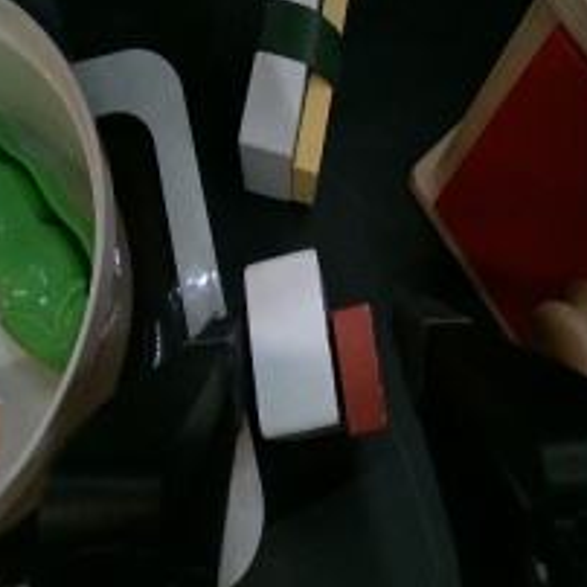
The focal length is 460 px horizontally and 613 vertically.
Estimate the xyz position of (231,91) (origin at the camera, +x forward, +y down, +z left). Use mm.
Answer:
(215, -72, 30)

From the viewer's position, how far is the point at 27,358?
0.145 m

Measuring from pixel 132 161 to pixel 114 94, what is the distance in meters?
0.022

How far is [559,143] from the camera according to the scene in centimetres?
13.2

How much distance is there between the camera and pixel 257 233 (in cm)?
20.0

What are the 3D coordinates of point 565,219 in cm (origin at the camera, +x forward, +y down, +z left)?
(14.2, -1.8, -8.7)

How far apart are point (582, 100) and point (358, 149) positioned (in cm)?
10.5

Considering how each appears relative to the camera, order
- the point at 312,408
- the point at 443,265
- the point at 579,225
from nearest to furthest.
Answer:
the point at 312,408 < the point at 579,225 < the point at 443,265

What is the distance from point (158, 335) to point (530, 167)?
0.131 metres

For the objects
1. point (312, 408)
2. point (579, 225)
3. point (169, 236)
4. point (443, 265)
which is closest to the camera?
point (312, 408)

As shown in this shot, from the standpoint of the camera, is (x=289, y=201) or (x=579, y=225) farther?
(x=289, y=201)

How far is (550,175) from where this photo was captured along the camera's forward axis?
0.140 meters

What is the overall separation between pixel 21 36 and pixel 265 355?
0.086 m

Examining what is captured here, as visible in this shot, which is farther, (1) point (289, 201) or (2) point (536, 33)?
(1) point (289, 201)

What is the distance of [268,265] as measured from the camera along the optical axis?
12.5 centimetres

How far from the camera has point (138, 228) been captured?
0.165 metres

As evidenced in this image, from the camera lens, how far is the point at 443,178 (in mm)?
187

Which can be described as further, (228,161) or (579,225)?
(228,161)

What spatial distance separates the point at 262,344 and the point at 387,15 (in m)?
0.171

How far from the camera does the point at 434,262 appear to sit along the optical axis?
204 millimetres

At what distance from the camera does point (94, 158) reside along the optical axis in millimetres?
102

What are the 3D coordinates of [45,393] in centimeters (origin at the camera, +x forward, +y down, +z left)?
(14.3, 2.3, 7.7)

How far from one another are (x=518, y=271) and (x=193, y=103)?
151mm
